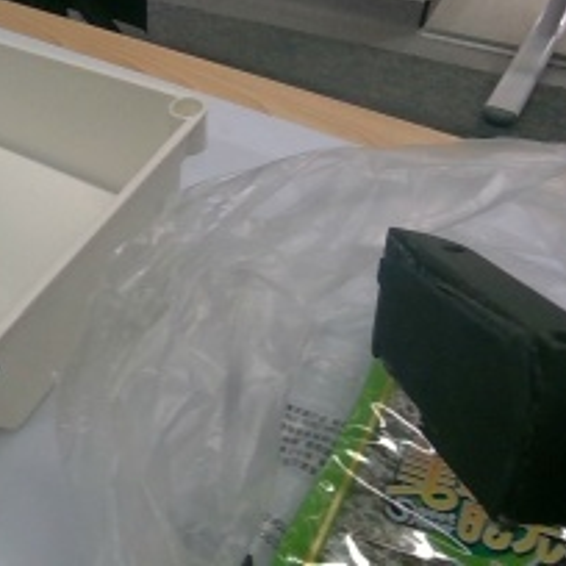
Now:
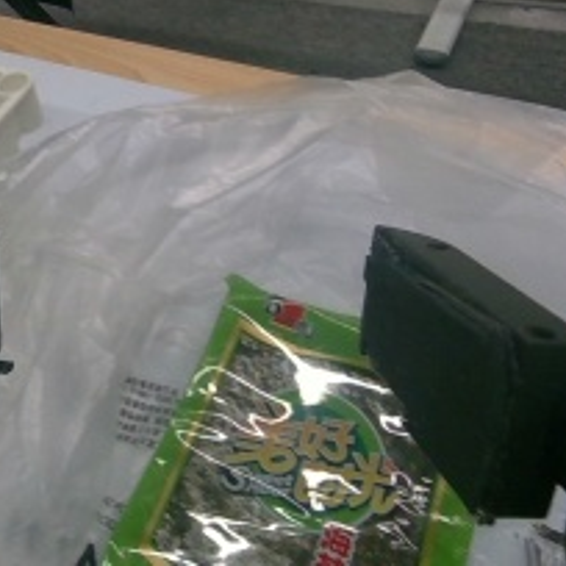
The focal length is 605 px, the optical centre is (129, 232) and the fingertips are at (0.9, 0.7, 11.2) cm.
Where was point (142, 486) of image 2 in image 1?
[306, 506]
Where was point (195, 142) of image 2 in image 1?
[400, 187]
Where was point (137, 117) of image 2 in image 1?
[345, 157]
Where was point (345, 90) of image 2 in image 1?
[546, 153]
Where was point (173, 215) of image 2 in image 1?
[371, 252]
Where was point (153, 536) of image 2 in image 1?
[320, 554]
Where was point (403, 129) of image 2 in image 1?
out of view
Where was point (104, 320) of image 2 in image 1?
[272, 342]
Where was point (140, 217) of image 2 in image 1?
[337, 250]
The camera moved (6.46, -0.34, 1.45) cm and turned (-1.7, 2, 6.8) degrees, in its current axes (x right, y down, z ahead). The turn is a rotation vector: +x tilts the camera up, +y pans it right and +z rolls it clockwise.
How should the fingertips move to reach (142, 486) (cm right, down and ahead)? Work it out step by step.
Same point in image 1: (306, 506)
Lens distortion: small
Corrected for the turn = (306, 506) rotated by (1.7, -2, -6.8) degrees = (311, 461)
Disparity in x = 311 - 142 = 169 px
Pixels from centre = 311 - 129 = 182 px
Depth = (focal length * move right - pixels from centre * move ahead) / disparity = (605 * 6.46 - 182 * 1.45) / 169 = (3908.3 - 263.9) / 169 = 3644.4 / 169 = 21.6 cm
Right of the camera = (x - centre x) * depth / focal length = (142 - 129) * 21.6 / 605 = 0.5 cm
Down from the camera = (y - centre y) * depth / focal length = (486 - 232) * 21.6 / 605 = 9.1 cm
Offset = (right, down, depth) - fingertips = (0.5, 9.1, 21.6) - (0.9, 0.7, 11.2) = (-0.4, 8.4, 10.4) cm
Between the fingers? no
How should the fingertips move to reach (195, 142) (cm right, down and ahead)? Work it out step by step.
Same point in image 1: (400, 187)
Lens distortion: small
Corrected for the turn = (400, 187) rotated by (1.7, -2, -6.8) degrees = (368, 140)
Disparity in x = 368 - 195 = 173 px
Pixels from centre = 368 - 129 = 239 px
Depth = (focal length * move right - pixels from centre * move ahead) / disparity = (605 * 6.46 - 239 * 1.45) / 173 = (3908.3 - 346.55) / 173 = 3561.75 / 173 = 20.6 cm
Right of the camera = (x - centre x) * depth / focal length = (195 - 129) * 20.6 / 605 = 2.2 cm
Down from the camera = (y - centre y) * depth / focal length = (142 - 232) * 20.6 / 605 = -3.1 cm
Offset = (right, down, depth) - fingertips = (2.2, -3.1, 20.6) - (0.9, 0.7, 11.2) = (1.3, -3.8, 9.4) cm
Between the fingers? no
